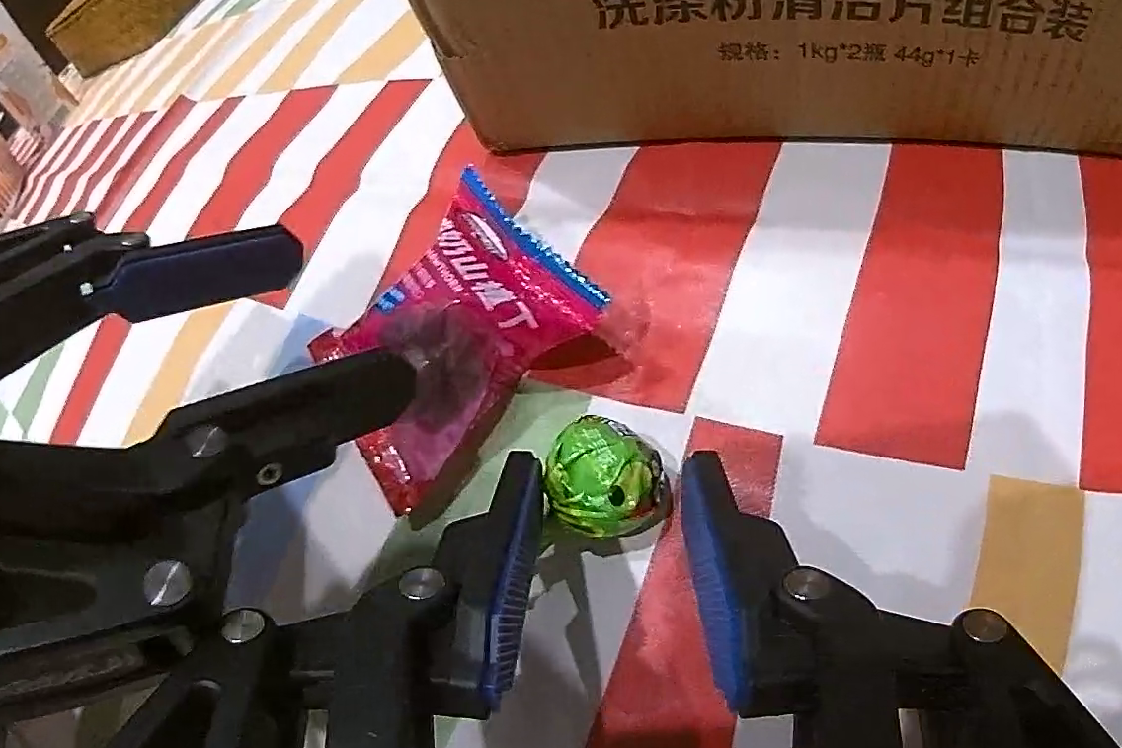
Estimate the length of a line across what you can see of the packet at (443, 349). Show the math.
True size ≈ 4.0 cm
Edges: (384, 293), (502, 404)
Size in pixels = sqrt((502 - 384)^2 + (404 - 293)^2) = 162 px
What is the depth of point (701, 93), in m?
0.165
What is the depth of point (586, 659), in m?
0.116
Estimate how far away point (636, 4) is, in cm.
14.0
